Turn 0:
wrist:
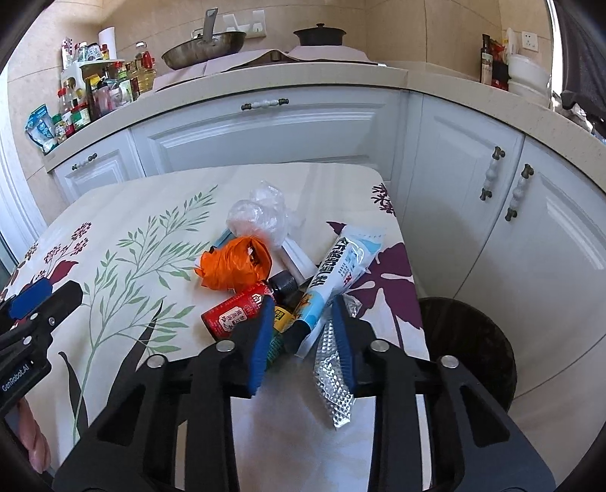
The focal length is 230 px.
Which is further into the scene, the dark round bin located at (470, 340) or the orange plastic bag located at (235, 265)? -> The dark round bin, I'd say.
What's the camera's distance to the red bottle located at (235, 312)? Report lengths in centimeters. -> The depth is 14.2 centimeters.
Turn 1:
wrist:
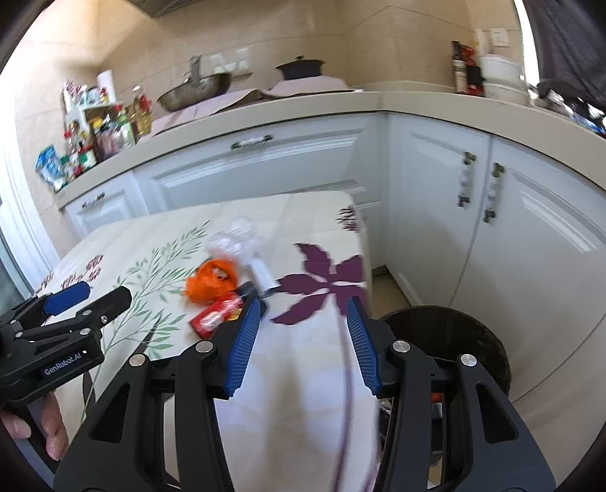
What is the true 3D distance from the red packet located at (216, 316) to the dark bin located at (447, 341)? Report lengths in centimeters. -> Estimated: 40.7 centimeters.
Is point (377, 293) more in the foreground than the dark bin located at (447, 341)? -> no
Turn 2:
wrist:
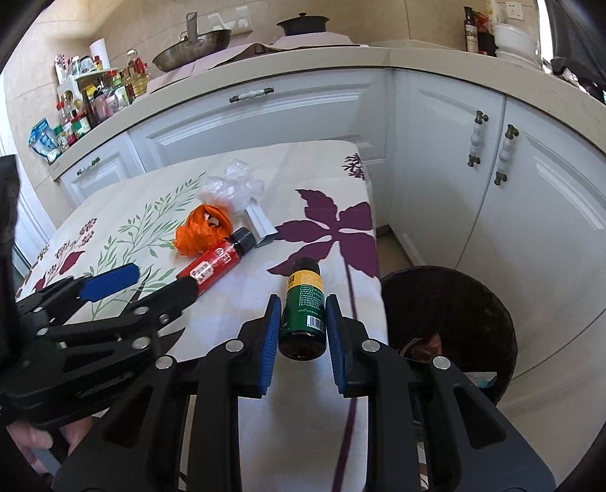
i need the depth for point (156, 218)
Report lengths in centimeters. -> The depth is 26.9 centimeters.
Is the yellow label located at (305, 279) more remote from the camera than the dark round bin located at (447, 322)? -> no
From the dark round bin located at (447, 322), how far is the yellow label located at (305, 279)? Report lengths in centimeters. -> I'd say 38.5 centimeters.
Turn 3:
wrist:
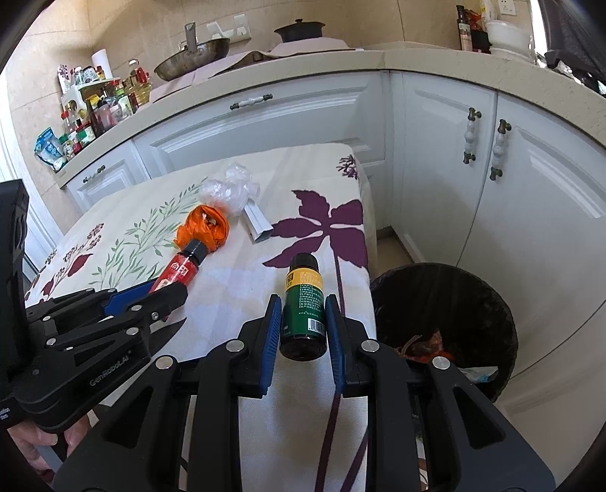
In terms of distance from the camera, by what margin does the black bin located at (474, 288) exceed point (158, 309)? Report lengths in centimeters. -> It's 20.3 centimeters farther away.
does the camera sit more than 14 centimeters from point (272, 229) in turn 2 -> yes
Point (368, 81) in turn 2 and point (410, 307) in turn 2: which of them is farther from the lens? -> Farther: point (368, 81) in turn 2
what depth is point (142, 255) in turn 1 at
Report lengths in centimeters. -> The depth is 32.5 centimeters.
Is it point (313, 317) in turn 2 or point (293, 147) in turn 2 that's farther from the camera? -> It's point (293, 147) in turn 2.
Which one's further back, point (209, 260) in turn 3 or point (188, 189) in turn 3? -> Point (188, 189) in turn 3.
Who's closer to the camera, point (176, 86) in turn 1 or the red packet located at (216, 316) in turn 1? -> Should be the red packet located at (216, 316) in turn 1.
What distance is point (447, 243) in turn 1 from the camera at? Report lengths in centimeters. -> Roughly 50.9 centimeters from the viewpoint.
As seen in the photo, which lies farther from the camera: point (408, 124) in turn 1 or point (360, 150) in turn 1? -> The farther one is point (360, 150) in turn 1.
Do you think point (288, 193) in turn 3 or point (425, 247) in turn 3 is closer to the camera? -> Point (288, 193) in turn 3, it seems.
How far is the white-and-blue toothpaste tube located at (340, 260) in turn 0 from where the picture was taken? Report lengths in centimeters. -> 15.2 centimeters from the camera.
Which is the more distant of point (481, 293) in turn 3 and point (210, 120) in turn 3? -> It would be point (210, 120) in turn 3.
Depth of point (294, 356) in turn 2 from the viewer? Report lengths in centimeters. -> Depth: 10.6 centimeters.
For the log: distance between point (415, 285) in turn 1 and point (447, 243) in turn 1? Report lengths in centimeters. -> The distance is about 26.1 centimeters.
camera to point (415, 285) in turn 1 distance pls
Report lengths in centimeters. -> About 72.7 centimeters from the camera.
